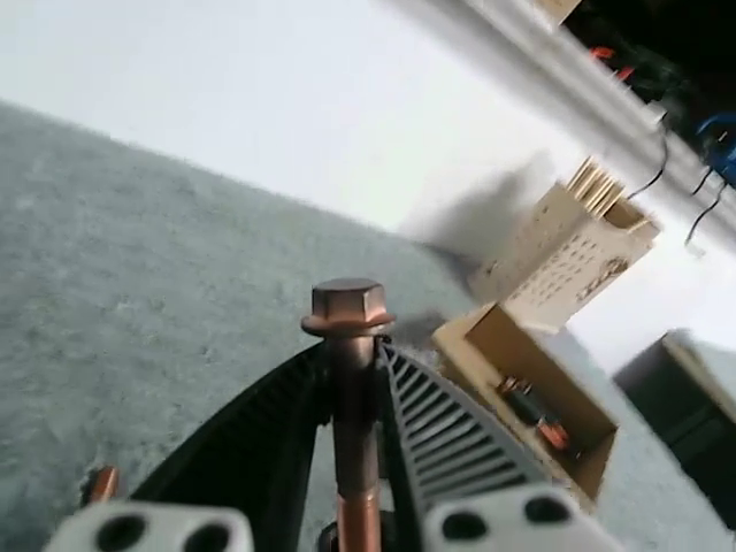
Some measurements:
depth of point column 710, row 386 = 109.1 centimetres
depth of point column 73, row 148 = 37.4 centimetres
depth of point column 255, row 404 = 10.4 centimetres
